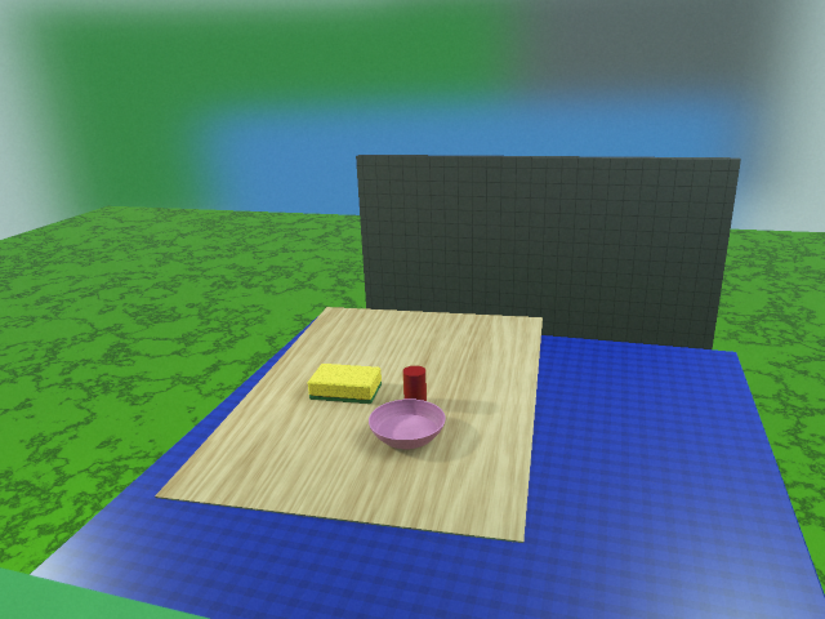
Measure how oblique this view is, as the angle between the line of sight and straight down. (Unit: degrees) 68°.
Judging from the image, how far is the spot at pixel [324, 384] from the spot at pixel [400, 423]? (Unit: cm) 12 centimeters.
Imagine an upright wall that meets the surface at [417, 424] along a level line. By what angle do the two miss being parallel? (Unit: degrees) 90°.
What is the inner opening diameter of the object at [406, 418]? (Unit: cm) 9 centimeters.
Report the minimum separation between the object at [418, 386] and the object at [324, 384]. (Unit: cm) 4 centimeters.
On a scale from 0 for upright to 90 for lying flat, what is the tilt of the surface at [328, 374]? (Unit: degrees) 90°.
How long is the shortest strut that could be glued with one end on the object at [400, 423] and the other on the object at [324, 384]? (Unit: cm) 4 centimeters.
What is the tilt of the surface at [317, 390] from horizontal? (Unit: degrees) 89°.
